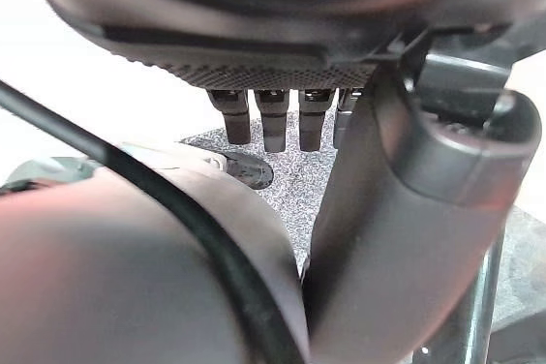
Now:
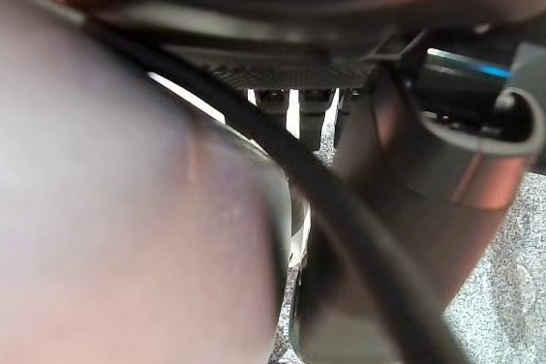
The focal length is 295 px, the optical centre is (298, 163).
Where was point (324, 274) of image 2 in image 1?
on the gripper
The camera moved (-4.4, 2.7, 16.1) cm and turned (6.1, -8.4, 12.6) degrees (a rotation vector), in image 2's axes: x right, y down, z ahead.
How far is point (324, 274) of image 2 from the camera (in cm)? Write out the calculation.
In image 1: it moves with the camera, so can't triangulate
Depth by eye ≈ 7.5 cm
